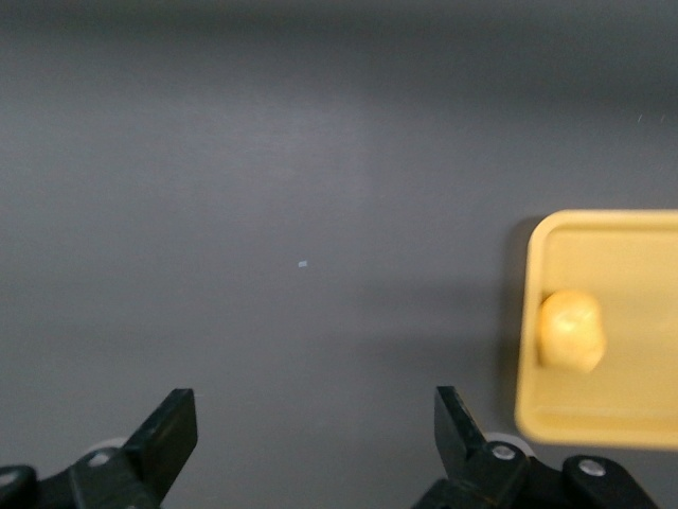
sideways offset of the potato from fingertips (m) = right 0.251
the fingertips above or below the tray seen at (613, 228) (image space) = below
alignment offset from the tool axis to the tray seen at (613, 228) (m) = right 0.309 / up 0.071
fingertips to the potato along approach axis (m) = 0.261
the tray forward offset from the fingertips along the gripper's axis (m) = 0.292
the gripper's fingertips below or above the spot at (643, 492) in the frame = above
